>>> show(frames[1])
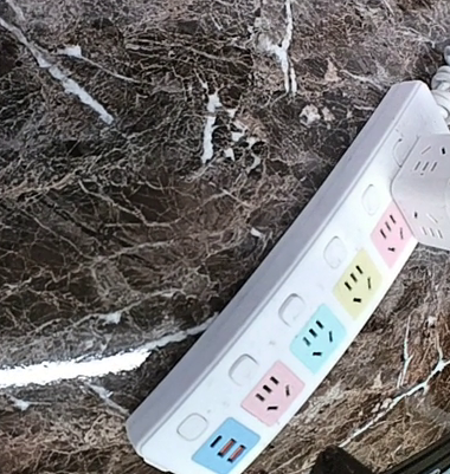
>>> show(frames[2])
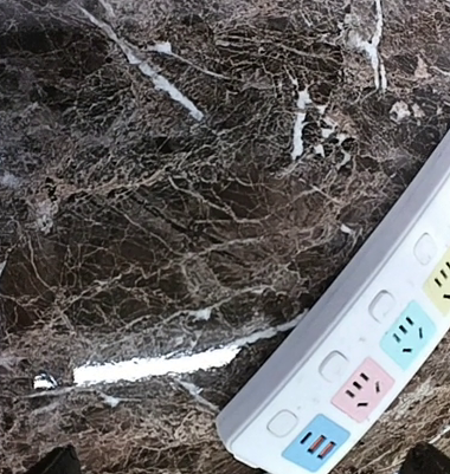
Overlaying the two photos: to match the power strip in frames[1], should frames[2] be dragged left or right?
left

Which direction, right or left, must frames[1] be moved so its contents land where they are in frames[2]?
right

